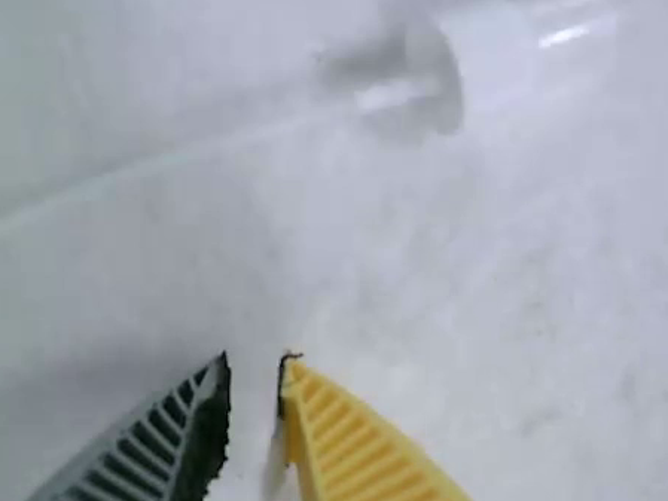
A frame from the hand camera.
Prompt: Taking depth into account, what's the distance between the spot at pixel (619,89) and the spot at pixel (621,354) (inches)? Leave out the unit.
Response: 2.5

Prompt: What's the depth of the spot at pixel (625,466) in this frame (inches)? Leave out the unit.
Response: 6.0

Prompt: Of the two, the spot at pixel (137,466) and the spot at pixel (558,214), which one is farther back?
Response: spot at pixel (558,214)

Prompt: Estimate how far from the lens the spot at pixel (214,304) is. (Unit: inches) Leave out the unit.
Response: 5.8

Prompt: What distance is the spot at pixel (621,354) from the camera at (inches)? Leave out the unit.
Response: 6.2

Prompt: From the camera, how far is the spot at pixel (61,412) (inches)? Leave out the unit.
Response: 5.5

